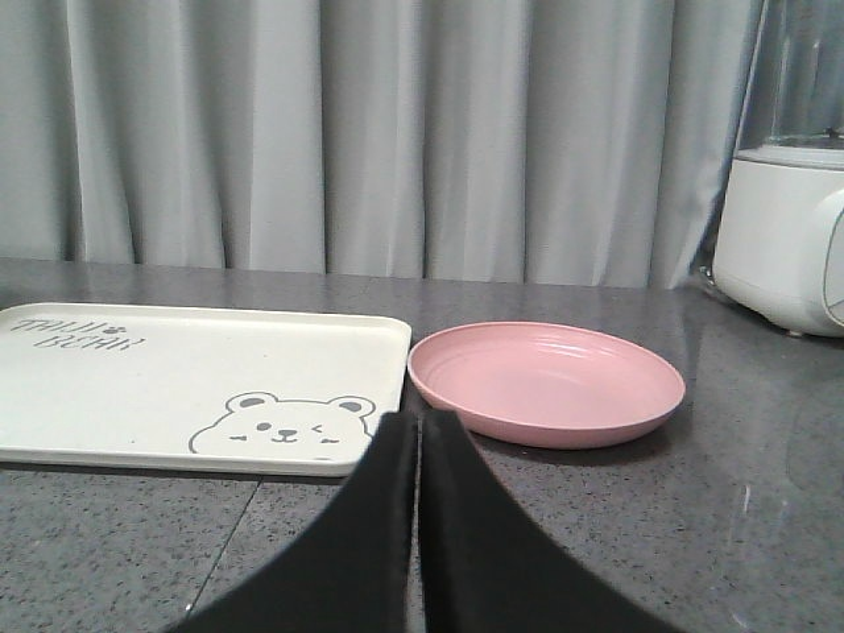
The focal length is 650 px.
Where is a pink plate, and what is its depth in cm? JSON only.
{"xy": [546, 385], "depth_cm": 50.7}
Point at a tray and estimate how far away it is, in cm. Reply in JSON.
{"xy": [110, 385], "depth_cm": 49.0}
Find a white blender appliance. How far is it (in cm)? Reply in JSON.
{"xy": [778, 264], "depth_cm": 64.5}
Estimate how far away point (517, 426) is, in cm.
39.8
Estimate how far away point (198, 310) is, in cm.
63.6
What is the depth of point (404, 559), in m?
0.075
